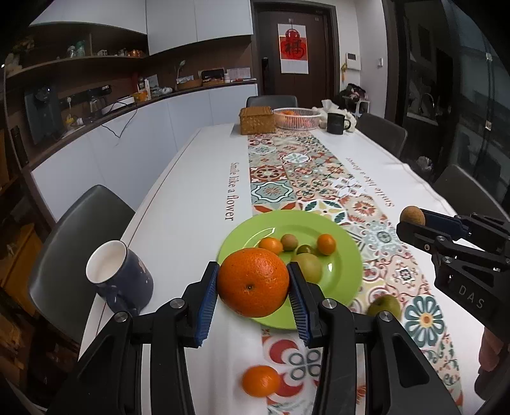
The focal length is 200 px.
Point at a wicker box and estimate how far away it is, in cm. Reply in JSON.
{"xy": [257, 120], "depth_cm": 79.7}
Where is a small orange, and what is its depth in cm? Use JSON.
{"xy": [261, 381], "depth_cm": 14.4}
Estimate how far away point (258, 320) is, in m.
0.212
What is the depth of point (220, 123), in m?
1.783
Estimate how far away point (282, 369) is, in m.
0.177
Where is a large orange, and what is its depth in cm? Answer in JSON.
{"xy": [252, 282], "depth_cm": 9.4}
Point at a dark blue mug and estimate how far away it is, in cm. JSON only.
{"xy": [121, 278], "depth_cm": 20.1}
